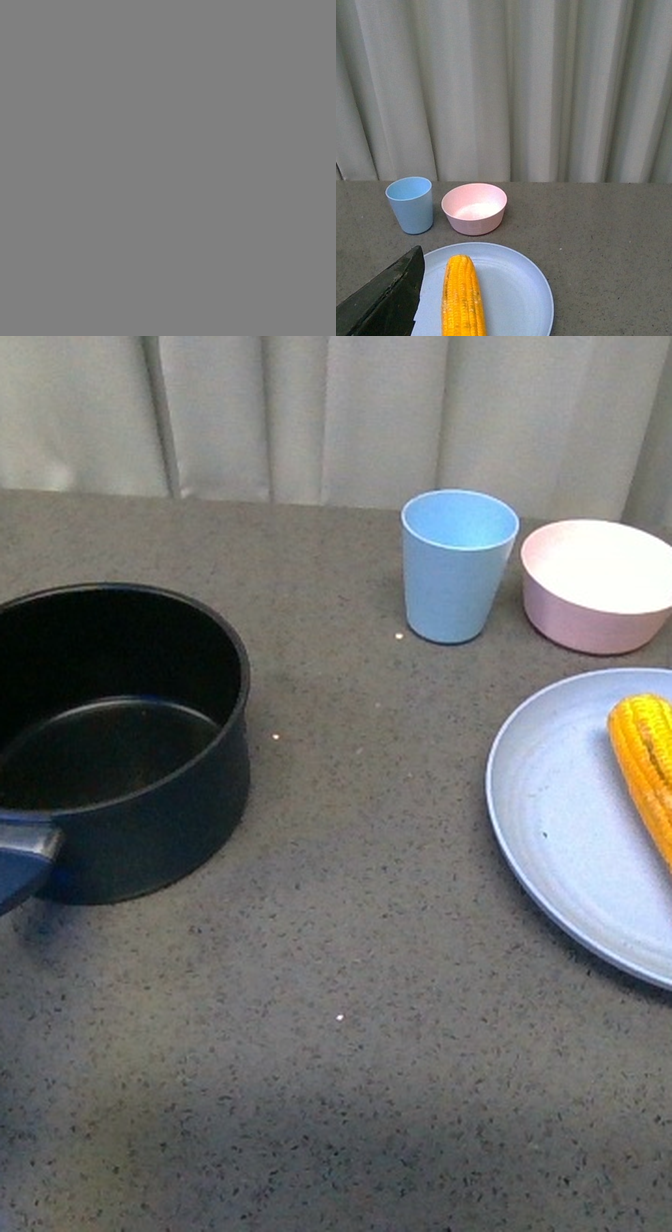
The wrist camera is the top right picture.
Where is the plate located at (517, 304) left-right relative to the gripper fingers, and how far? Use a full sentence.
The horizontal offset in the image from the tool tip to the plate located at (517, 304) is 0.3 inches left.
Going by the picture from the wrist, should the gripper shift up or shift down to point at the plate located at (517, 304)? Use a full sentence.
To point straight at the plate located at (517, 304), the robot's hand shifts in its camera picture down.
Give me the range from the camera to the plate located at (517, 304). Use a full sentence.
Measured from the camera, the plate located at (517, 304) is 15.9 inches away.
